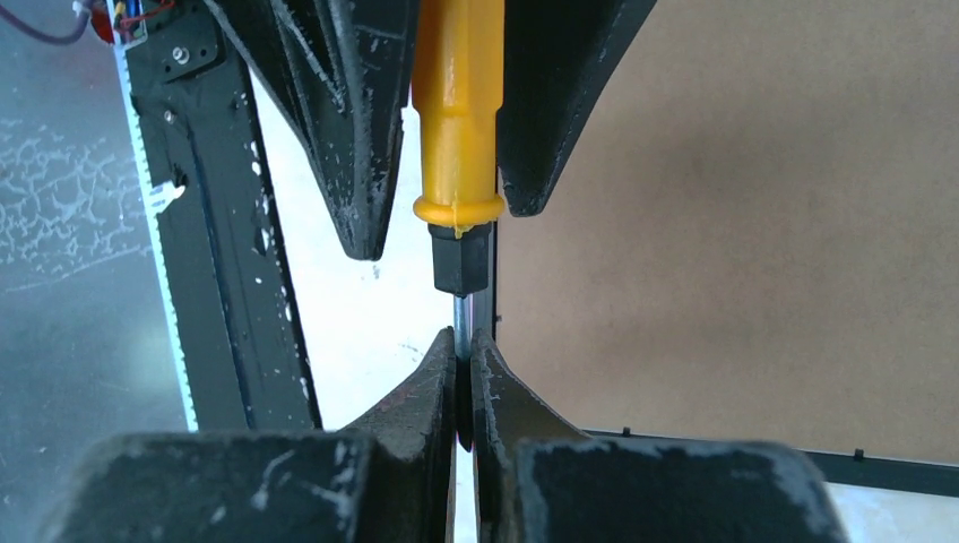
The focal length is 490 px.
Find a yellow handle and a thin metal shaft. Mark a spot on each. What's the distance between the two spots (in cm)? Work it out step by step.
Yellow handle: at (457, 62), depth ≈ 8.8 cm
Thin metal shaft: at (464, 350), depth ≈ 12.1 cm
Difference in the image plane ≈ 5.7 cm
Depth difference = 12.1 - 8.8 = 3.3 cm
Straight-line distance = sqrt(difference in the image plane^2 + depth difference^2) = sqrt(5.7^2 + 3.3^2) = 6.6 cm
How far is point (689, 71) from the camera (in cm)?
31.2
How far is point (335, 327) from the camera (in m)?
0.40
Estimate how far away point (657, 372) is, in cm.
32.0
